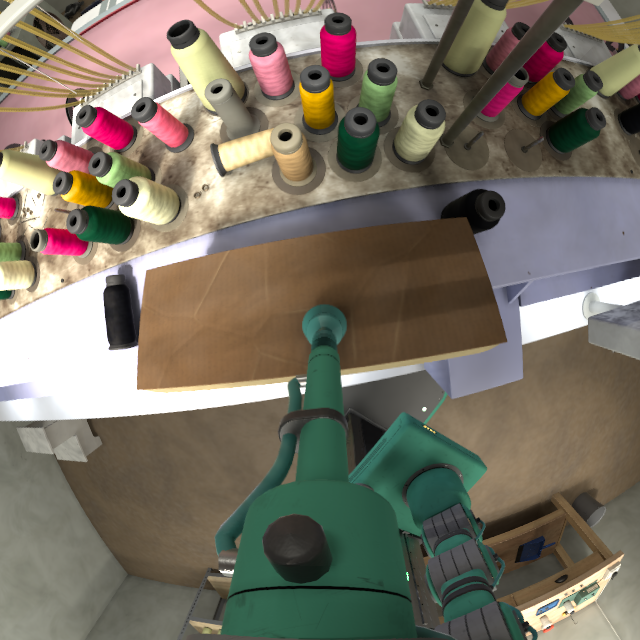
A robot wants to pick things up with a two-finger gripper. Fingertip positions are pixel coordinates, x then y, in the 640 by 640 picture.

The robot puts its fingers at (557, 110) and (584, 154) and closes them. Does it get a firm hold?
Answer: No

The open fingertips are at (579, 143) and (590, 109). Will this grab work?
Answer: Yes

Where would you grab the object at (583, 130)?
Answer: [[570, 103], [596, 146]]

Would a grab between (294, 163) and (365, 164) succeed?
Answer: No

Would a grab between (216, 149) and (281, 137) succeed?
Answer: No

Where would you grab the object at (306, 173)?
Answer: [[257, 144], [326, 153]]

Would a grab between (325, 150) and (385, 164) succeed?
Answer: No

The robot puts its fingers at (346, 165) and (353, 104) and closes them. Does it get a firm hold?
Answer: Yes

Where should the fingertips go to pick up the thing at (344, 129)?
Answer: [[328, 131], [388, 140]]

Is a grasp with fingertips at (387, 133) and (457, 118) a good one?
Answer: No

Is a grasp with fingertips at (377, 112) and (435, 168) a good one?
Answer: No

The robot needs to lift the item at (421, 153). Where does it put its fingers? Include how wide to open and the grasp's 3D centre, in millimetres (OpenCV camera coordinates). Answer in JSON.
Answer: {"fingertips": [[394, 99], [452, 153]], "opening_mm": 89, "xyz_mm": [114, -215, 286]}

